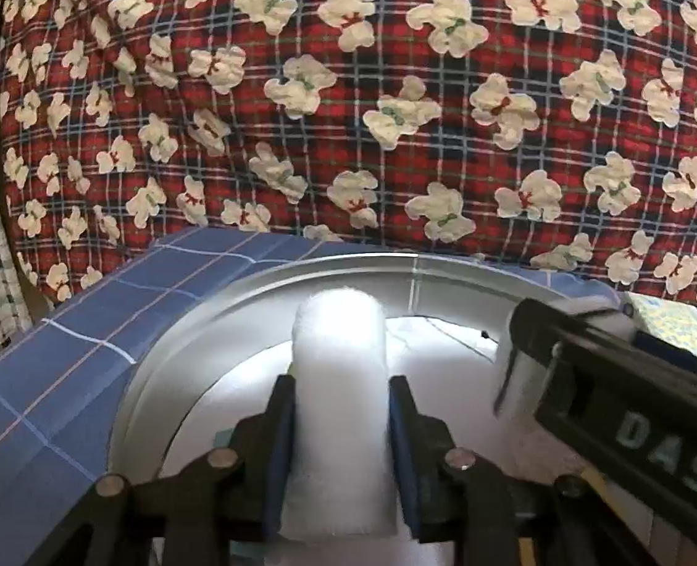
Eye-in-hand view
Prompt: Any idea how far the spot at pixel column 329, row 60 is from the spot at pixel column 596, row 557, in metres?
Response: approx 0.407 metres

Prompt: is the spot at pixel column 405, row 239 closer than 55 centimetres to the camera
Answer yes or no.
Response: yes

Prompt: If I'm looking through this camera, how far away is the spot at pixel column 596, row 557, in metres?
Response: It's about 0.046 metres away.

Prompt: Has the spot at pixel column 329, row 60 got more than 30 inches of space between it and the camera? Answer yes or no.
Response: no

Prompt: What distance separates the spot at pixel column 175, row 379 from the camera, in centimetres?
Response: Roughly 18.0 centimetres.

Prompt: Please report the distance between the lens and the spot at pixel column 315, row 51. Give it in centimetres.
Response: 33.3 centimetres, roughly.

